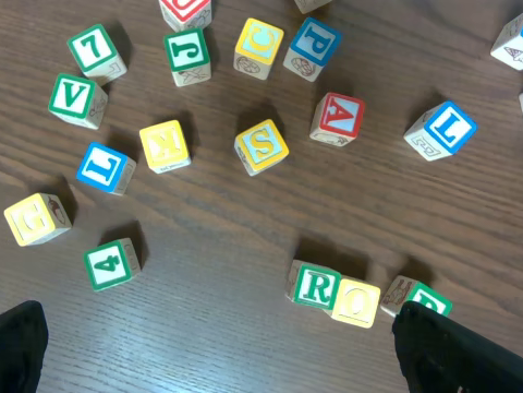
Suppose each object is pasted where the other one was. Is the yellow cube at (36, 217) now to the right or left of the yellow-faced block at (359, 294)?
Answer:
Right
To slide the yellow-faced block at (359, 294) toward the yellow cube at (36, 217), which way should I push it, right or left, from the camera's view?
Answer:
Left
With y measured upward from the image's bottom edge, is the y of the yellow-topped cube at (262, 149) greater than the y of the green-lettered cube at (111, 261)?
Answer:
Yes
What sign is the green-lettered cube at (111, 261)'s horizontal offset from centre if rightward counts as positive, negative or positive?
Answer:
Negative
